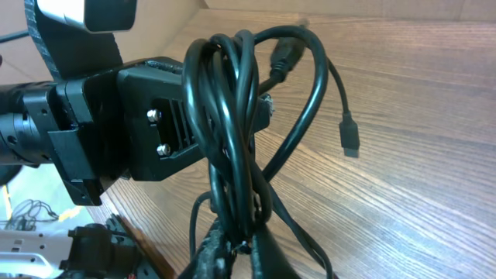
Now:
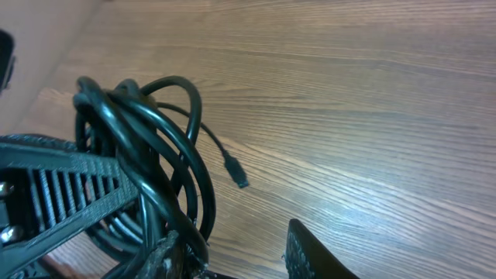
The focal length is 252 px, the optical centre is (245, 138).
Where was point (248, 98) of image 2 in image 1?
[327, 109]
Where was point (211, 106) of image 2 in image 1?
[288, 112]
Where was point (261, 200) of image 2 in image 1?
[329, 209]
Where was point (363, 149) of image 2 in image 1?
[450, 178]
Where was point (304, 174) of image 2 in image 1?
[378, 192]
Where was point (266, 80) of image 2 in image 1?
[347, 94]
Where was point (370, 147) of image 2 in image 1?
[460, 178]
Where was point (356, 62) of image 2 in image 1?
[452, 87]
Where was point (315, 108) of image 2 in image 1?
[399, 129]
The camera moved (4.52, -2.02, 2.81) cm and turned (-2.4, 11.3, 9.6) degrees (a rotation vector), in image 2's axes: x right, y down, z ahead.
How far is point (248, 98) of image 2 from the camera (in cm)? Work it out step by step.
In image 1: (327, 109)
Lens distortion: small
Without the rotation = (327, 109) rotated by (2.4, -11.3, -9.6) degrees = (269, 91)
Shift in x = 269 - 248 = 21 px
Pixels from centre = 269 - 245 = 24 px
Depth = (focal length * move right - pixels from centre * move ahead) / shift = (252 * 4.52 - 24 * 2.81) / 21 = (1139.04 - 67.44) / 21 = 1071.6 / 21 = 51.0 cm
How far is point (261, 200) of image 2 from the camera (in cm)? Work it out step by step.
In image 1: (329, 209)
Lens distortion: small
Without the rotation = (329, 209) rotated by (2.4, -11.3, -9.6) degrees = (285, 185)
Shift in x = 285 - 261 = 24 px
Pixels from centre = 285 - 245 = 40 px
Depth = (focal length * move right - pixels from centre * move ahead) / shift = (252 * 4.52 - 40 * 2.81) / 24 = (1139.04 - 112.4) / 24 = 1026.64 / 24 = 42.8 cm
